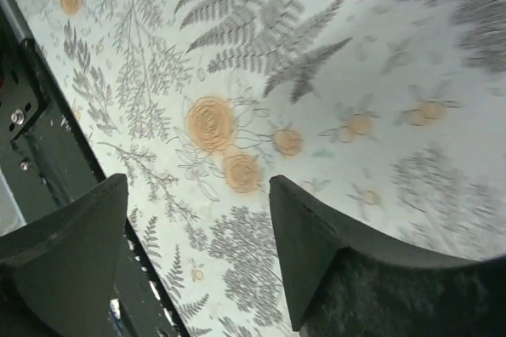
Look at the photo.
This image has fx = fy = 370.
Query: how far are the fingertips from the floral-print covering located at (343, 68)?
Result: 121mm
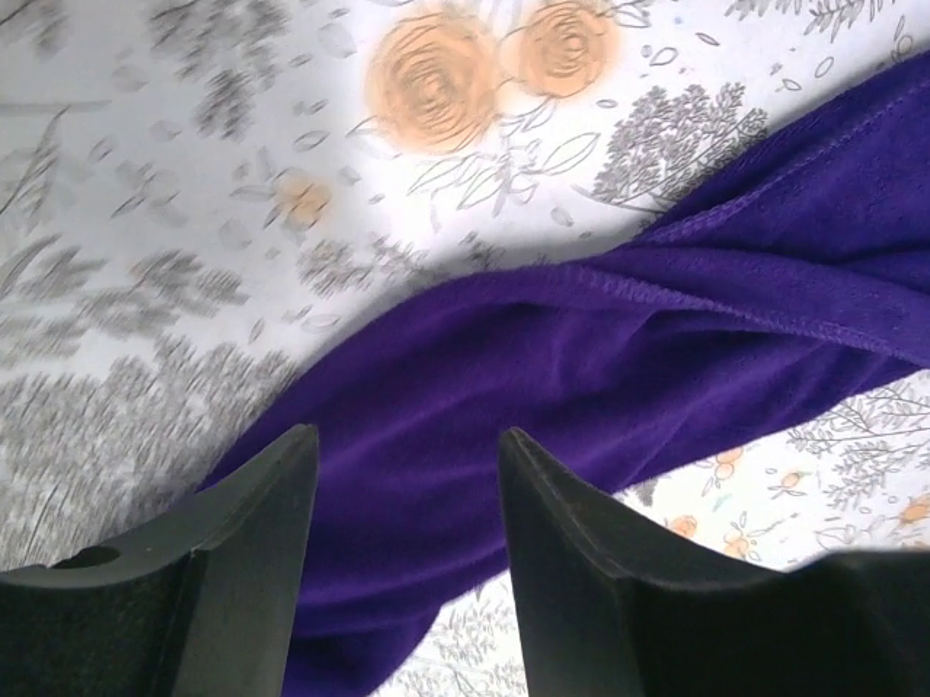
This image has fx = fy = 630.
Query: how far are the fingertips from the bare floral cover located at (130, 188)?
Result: 107mm
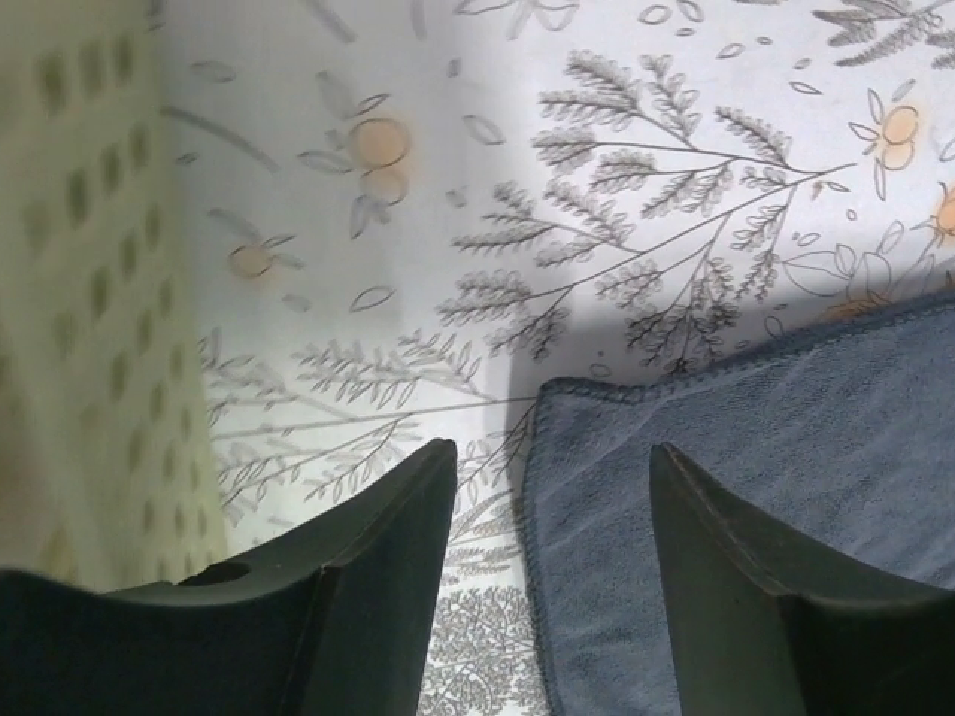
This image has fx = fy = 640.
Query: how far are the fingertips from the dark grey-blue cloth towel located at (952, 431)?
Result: 183mm
